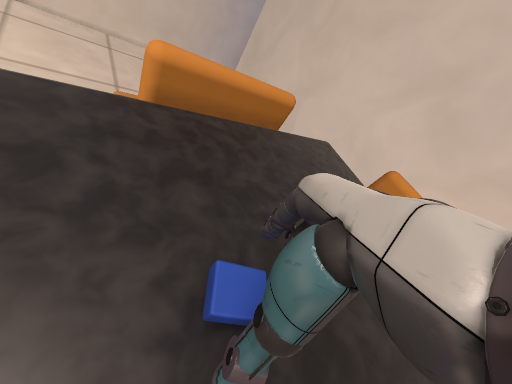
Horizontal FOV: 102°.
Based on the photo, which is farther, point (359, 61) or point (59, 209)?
point (359, 61)

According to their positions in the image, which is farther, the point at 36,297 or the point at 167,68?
the point at 167,68

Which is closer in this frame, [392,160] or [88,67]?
[392,160]

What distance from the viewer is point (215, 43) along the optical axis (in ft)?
7.97

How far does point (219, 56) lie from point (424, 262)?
3.06 metres

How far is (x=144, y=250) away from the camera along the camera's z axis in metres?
0.24

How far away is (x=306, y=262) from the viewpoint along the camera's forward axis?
0.09 metres

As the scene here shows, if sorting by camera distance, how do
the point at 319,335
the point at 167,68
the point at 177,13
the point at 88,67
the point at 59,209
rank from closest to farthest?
the point at 59,209 → the point at 319,335 → the point at 167,68 → the point at 88,67 → the point at 177,13

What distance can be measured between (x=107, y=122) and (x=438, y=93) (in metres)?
1.40

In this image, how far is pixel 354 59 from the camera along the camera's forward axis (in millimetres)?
1355

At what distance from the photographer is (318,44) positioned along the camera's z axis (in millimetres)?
1554

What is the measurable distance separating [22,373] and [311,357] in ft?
0.89

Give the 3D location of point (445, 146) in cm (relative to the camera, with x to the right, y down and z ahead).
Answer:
(93.4, -22.4, 102.9)

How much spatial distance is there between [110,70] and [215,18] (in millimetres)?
1281

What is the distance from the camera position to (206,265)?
26.6 cm

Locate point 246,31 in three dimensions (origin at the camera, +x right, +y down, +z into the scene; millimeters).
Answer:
(-112, -1892, 2462)

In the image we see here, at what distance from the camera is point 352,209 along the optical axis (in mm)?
91

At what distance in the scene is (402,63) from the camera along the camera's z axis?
115.5 cm

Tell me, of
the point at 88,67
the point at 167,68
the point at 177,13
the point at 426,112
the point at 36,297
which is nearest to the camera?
the point at 36,297

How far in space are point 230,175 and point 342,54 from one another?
4.914 feet

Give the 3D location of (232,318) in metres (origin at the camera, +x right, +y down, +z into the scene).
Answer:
(-0.025, 0.132, 0.218)

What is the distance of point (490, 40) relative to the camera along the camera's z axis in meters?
0.91

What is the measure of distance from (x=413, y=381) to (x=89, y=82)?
2.10m
